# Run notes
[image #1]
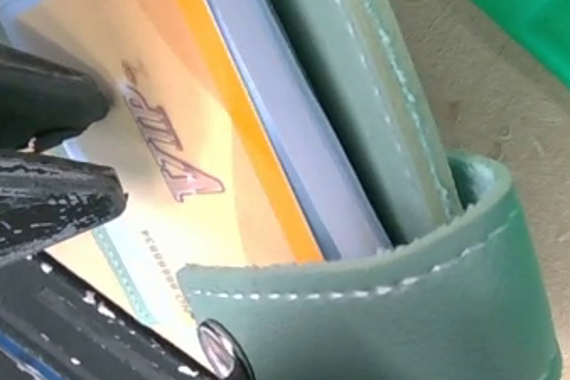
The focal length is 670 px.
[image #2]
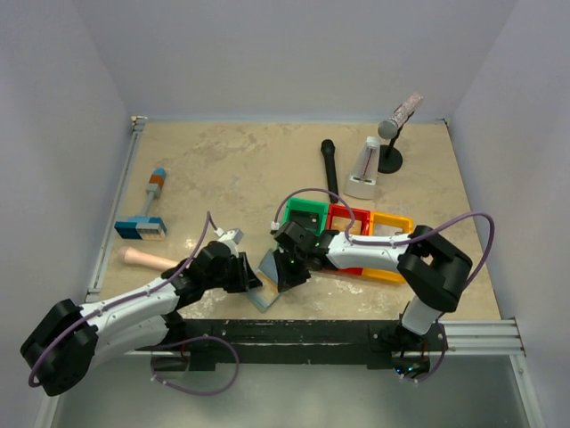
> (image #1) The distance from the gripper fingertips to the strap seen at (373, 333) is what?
Estimated at 9.1cm.
